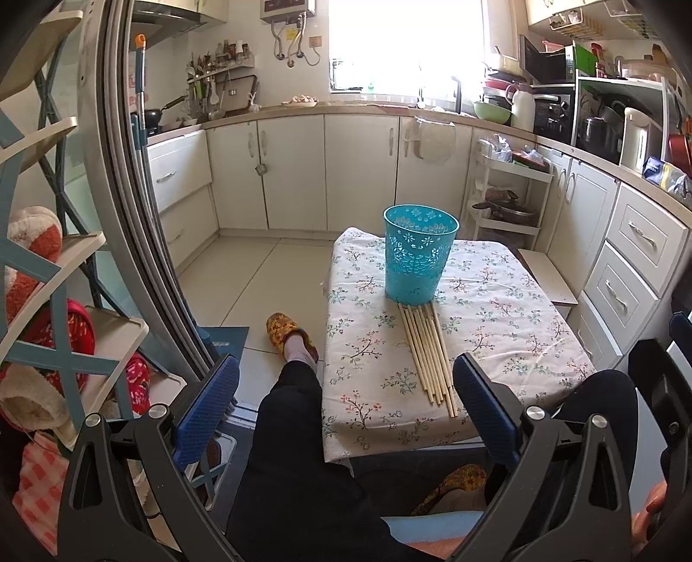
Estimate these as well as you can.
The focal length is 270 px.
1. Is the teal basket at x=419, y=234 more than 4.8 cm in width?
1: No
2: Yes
2
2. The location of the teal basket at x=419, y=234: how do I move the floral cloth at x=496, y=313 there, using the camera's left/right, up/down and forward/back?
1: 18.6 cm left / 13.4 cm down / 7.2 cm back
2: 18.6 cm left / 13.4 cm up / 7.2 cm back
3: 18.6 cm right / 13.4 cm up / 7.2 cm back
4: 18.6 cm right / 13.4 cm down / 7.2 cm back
2
